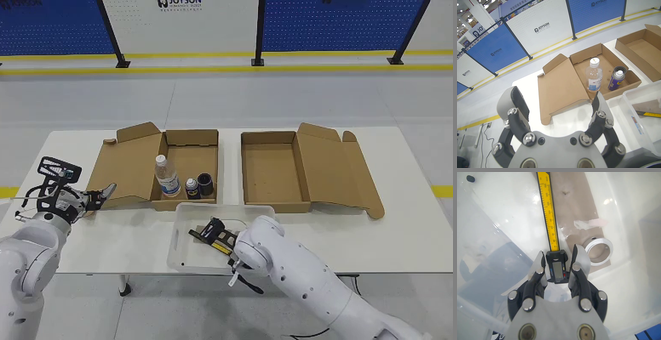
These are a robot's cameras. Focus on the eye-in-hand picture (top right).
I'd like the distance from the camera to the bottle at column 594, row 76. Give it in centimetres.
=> 29 centimetres
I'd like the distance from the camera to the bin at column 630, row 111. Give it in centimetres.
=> 23 centimetres
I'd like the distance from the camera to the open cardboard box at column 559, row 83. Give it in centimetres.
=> 44 centimetres
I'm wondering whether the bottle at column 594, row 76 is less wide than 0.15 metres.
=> yep
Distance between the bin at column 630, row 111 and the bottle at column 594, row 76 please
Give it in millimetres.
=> 161 millimetres
